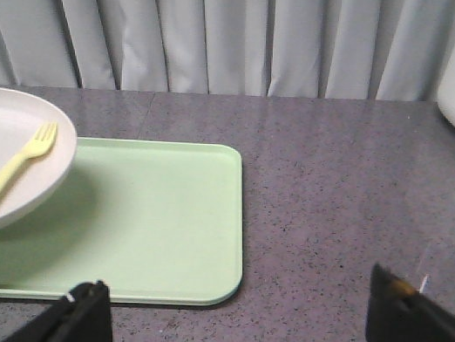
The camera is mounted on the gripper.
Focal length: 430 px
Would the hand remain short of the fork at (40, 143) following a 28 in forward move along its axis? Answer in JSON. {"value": false}
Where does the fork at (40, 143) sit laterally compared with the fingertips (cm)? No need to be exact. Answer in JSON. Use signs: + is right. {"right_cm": -20}
